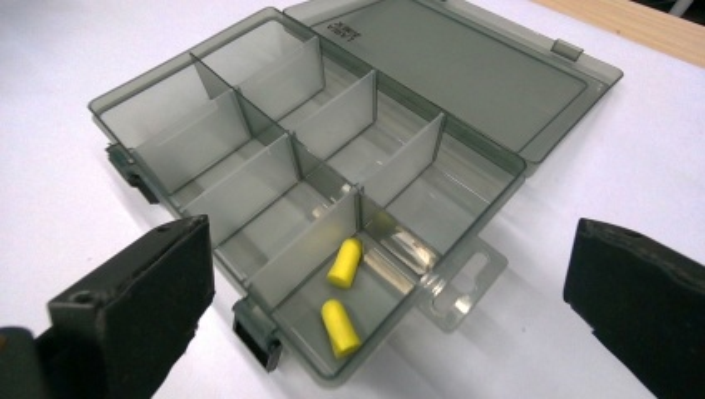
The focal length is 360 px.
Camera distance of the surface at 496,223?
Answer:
About 0.197 m.
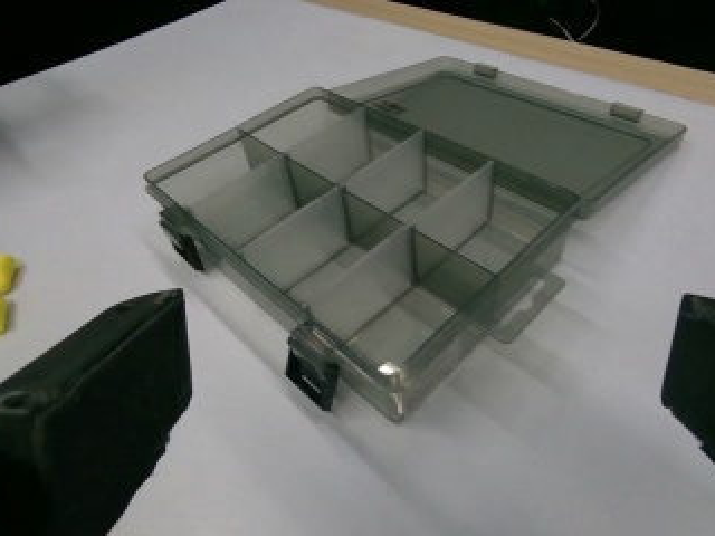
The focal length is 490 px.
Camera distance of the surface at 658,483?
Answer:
About 0.169 m.
